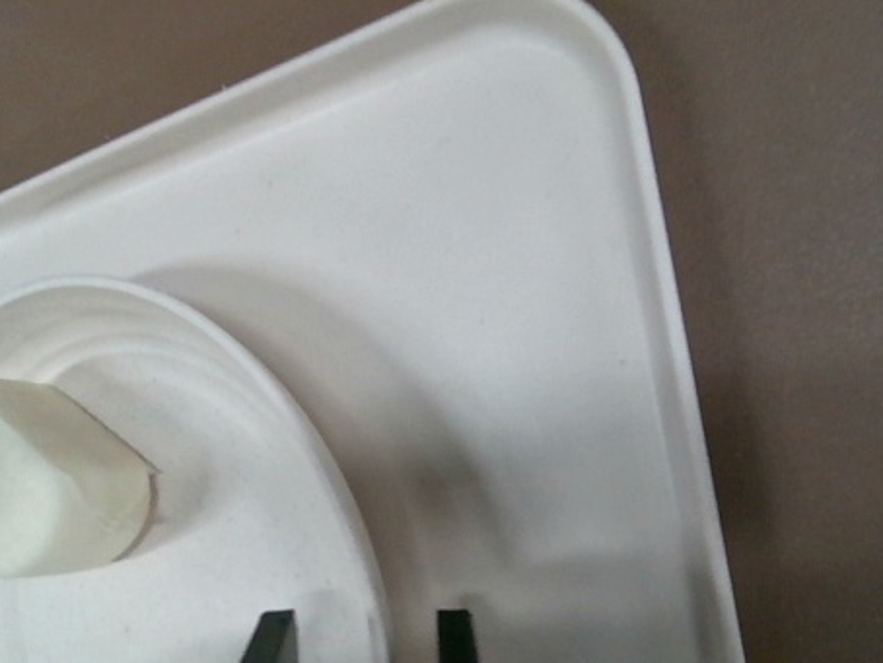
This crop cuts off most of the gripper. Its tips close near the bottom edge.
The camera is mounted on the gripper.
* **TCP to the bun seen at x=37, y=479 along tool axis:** 25 mm.
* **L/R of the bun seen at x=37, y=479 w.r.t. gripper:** Left.
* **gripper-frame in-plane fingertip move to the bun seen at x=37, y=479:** Left by 81 mm; up by 32 mm.
